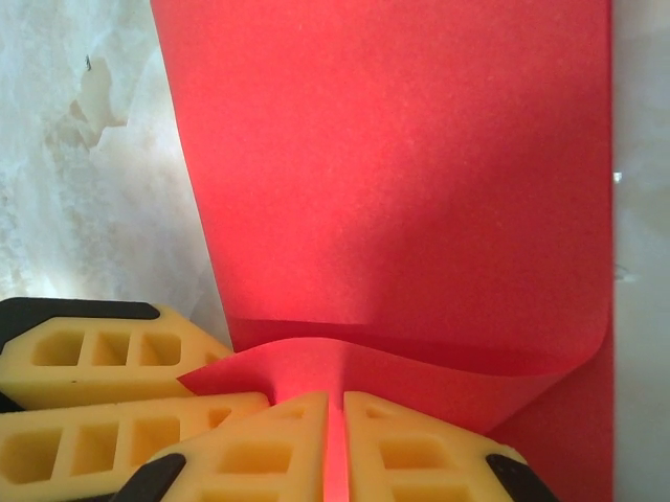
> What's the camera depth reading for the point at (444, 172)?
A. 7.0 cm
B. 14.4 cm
A
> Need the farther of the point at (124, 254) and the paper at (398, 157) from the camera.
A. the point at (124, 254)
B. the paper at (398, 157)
A
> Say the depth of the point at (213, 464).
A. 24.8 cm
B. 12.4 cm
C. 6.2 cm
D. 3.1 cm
C
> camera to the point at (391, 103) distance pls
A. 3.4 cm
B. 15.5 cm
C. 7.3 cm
C
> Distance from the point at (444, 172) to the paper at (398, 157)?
0.9 cm
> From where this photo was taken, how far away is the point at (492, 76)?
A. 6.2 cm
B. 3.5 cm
A
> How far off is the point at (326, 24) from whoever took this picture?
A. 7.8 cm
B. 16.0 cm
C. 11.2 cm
A
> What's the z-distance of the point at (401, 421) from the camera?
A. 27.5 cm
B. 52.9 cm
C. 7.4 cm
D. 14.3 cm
C
